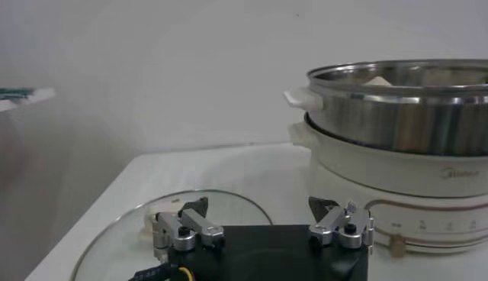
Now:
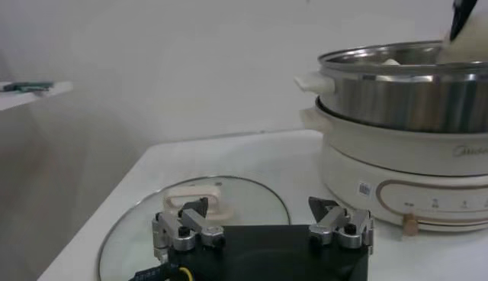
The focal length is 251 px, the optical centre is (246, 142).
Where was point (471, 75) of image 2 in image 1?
[456, 99]
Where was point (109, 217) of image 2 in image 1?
[87, 232]
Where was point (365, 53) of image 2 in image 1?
[354, 69]
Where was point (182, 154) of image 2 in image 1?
[168, 166]
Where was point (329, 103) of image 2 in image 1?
[317, 119]
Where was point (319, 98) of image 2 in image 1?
[307, 113]
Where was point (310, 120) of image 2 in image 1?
[298, 136]
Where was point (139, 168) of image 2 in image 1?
[123, 179]
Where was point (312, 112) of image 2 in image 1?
[300, 128]
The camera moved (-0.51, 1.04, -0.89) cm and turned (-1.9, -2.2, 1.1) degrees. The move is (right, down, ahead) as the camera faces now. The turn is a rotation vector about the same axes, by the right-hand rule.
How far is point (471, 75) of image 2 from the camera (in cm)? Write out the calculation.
Match in image 1: (456, 99)
Lens distortion: small
Corrected for the turn = (456, 99) rotated by (1.9, 2.2, -1.1) degrees = (473, 84)
Parallax in y = 84 - 75 = 9 px, too small to triangulate
Depth ≈ 23.9 cm
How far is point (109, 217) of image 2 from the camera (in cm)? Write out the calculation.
Match in image 1: (87, 232)
Lens distortion: small
Corrected for the turn = (87, 232) rotated by (1.9, 2.2, -1.1) degrees = (103, 224)
Parallax in y = 224 - 217 = 7 px, too small to triangulate
Depth ≈ 43.5 cm
